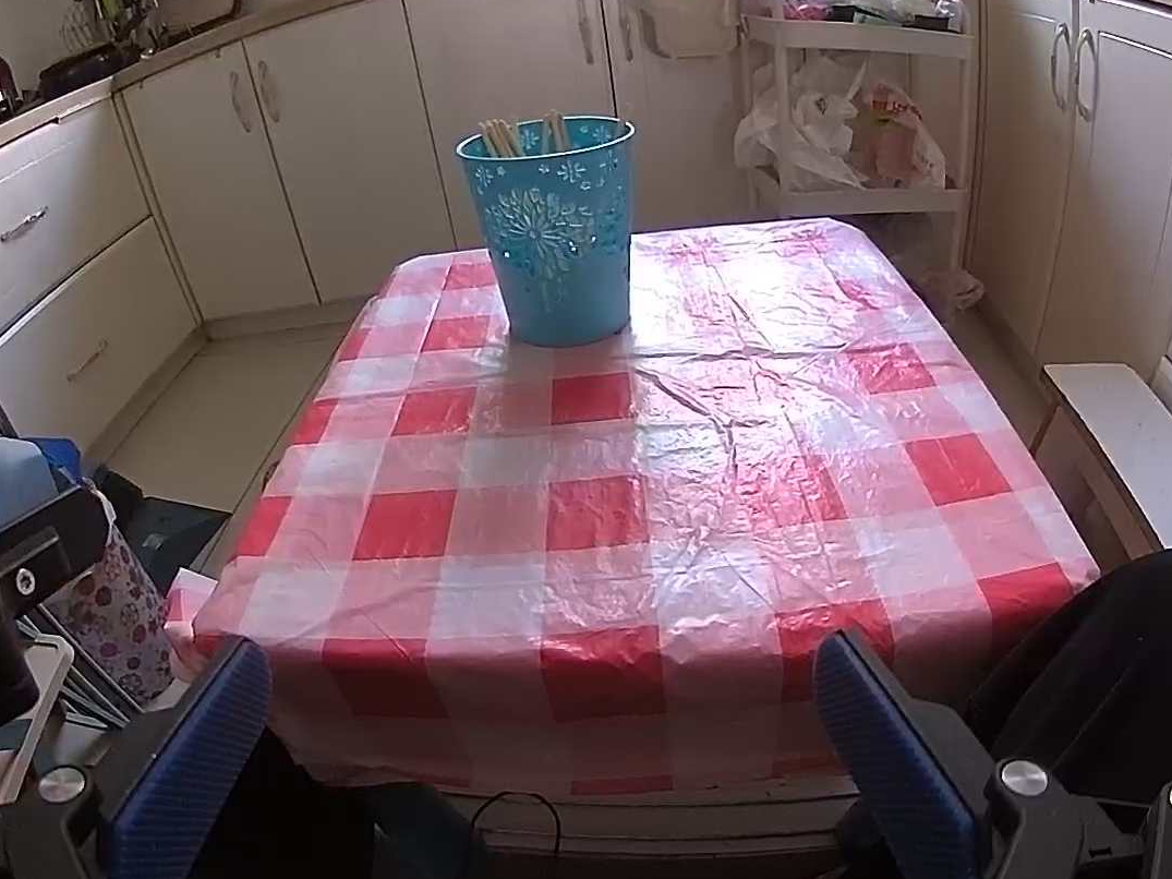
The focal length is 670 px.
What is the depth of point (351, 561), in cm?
36.6
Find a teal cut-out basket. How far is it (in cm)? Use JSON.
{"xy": [553, 215], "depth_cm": 44.6}
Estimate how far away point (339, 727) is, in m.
0.34
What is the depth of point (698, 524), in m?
0.35
